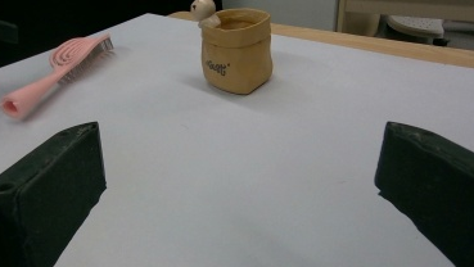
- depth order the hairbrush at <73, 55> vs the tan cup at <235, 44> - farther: the hairbrush
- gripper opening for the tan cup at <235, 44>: 7.6cm
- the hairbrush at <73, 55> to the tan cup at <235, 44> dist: 27.4cm
